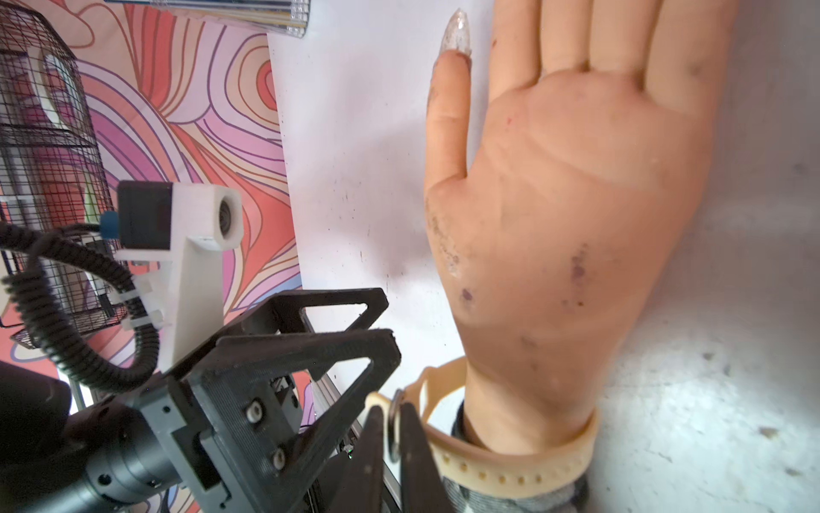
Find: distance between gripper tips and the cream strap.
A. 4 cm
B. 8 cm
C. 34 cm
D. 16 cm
A. 4 cm
